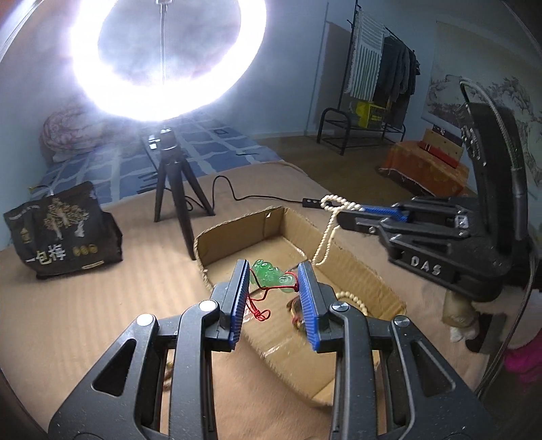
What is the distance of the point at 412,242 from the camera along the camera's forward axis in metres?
0.104

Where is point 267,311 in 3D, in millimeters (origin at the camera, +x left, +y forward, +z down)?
(5, 252, 127)

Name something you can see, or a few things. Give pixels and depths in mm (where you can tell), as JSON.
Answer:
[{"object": "green jade pendant", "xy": [271, 275], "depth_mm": 122}, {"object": "open cardboard box", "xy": [356, 267], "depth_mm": 271}, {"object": "necklace", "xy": [327, 237]}]

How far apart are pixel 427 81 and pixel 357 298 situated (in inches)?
134.39

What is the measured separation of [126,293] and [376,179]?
1.629 meters

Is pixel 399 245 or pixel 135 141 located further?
pixel 135 141

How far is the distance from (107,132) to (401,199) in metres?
1.797

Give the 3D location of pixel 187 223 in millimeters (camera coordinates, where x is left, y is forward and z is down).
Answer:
(133, 311, 15)

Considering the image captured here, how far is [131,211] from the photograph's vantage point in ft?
1.256

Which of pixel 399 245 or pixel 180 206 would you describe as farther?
pixel 180 206

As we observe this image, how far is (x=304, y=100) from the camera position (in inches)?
72.58

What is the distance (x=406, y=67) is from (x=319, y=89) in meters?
1.035

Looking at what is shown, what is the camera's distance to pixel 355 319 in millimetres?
70

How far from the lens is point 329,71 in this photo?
5.767 feet

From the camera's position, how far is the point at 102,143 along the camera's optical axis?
70.5 centimetres

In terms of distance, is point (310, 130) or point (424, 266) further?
point (310, 130)

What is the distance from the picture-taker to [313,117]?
2.031m

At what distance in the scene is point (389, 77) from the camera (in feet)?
5.087
